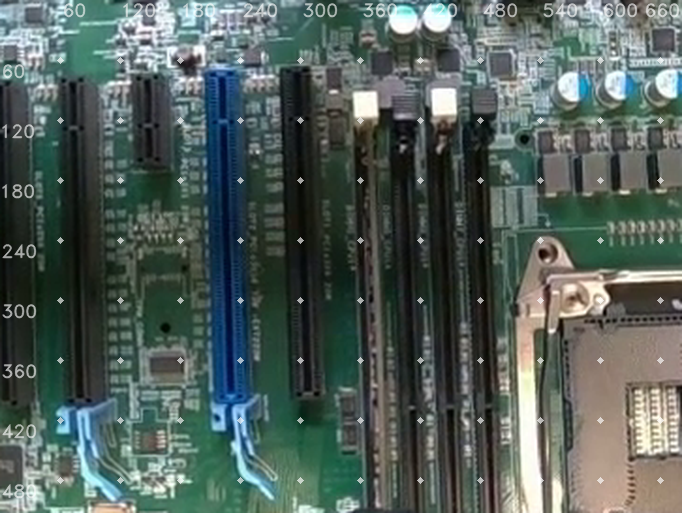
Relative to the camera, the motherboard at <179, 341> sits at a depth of 8.2 inches.
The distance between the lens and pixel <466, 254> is 8.1 inches.
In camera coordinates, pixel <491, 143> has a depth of 7.9 inches.
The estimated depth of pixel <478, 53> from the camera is 8.3 inches.
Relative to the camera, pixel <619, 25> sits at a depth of 8.3 inches.
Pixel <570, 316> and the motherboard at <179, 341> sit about 4.3 inches from each other.
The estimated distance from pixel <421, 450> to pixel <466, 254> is 2.2 inches.
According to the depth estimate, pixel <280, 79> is 8.0 inches from the camera.
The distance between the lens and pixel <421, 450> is 8.0 inches.
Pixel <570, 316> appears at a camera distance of 8.1 inches.
